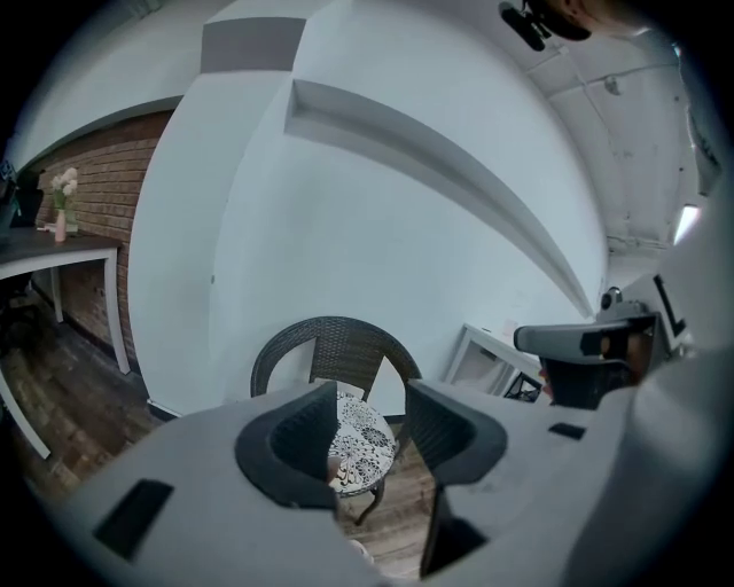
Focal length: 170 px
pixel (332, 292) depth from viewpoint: 67.4 centimetres
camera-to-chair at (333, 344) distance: 65.2 centimetres
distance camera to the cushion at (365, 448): 38.5 centimetres
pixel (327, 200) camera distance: 59.5 centimetres
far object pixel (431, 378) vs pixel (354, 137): Pixel (431, 378)
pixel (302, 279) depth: 63.2 centimetres
